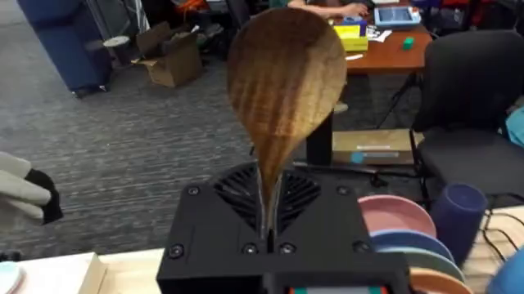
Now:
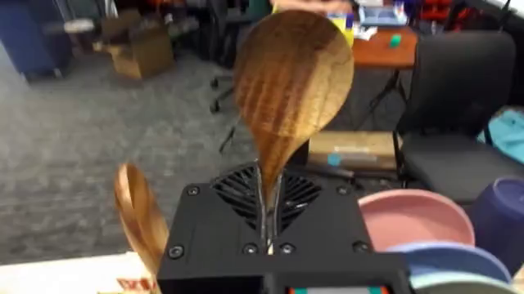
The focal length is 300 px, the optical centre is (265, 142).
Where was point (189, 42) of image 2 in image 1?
[215, 49]
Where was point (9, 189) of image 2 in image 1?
[73, 195]
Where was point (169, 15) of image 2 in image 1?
[197, 26]
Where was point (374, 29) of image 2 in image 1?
[389, 31]
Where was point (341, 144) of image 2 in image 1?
[364, 141]
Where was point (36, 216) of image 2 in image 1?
[98, 217]
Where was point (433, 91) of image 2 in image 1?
[445, 93]
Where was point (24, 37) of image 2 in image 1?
[72, 59]
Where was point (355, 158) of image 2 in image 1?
[378, 155]
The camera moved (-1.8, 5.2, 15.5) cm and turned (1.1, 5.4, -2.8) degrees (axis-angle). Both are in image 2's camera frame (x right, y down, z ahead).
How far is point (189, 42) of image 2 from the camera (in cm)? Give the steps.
Same point in image 1: (215, 49)
Lens distortion: small
With the camera's turn undone = (215, 49) rotated by (-1.1, -5.4, 2.8) degrees = (190, 50)
Disparity in y = 50 - 42 = 8 px, too small to triangulate
Estimated depth: about 376.6 cm
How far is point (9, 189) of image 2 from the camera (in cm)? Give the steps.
Same point in image 1: (73, 195)
Lens distortion: small
With the camera's turn undone = (73, 195) rotated by (-1.1, -5.4, 2.8) degrees = (27, 194)
Disparity in x = 27 - 9 = 18 px
Pixels from centre = 27 - 265 = -238 px
Depth = (focal length * move right - pixels from centre * move ahead) / disparity = (300 * (-1.8) - (-238) * 15.5) / 18 = (-540 - (-3689)) / 18 = 3149 / 18 = 174.9 cm
